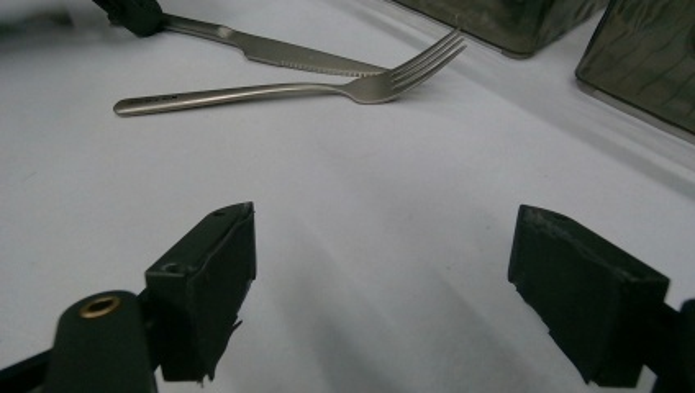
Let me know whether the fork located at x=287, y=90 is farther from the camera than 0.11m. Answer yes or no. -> yes
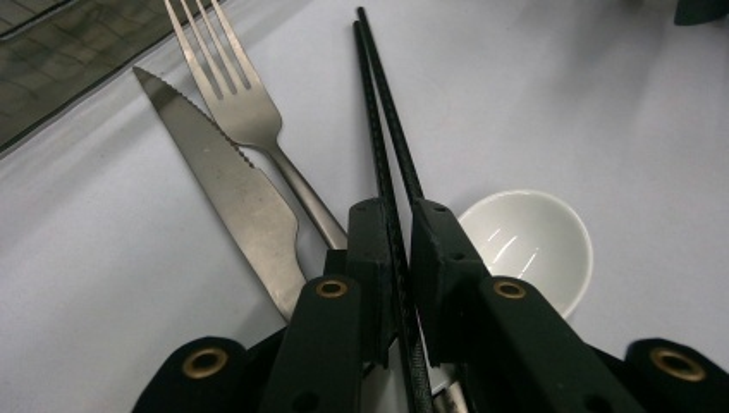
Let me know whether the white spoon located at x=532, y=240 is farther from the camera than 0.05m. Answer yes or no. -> yes
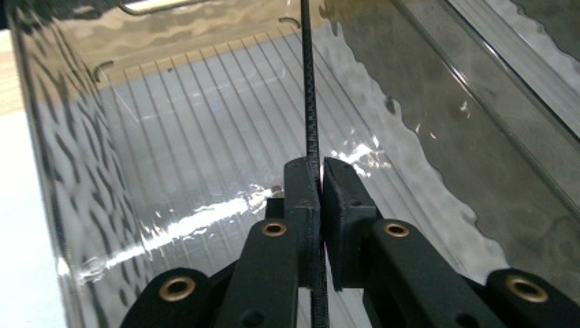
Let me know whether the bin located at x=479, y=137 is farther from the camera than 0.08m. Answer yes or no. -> yes
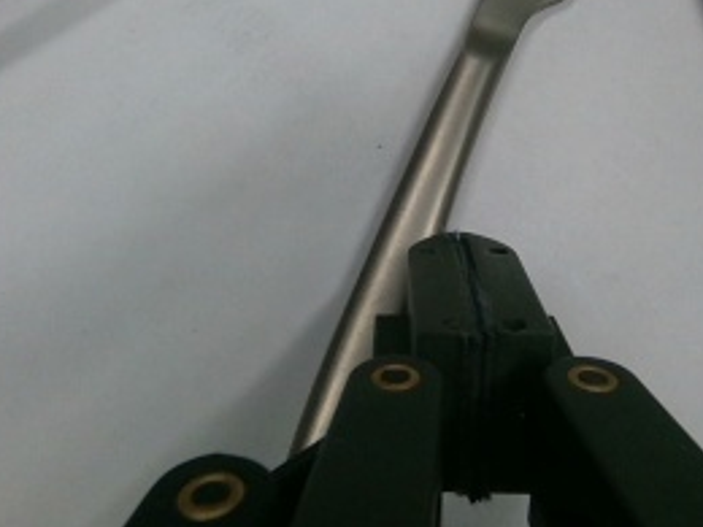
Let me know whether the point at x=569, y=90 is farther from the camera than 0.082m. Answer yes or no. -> yes
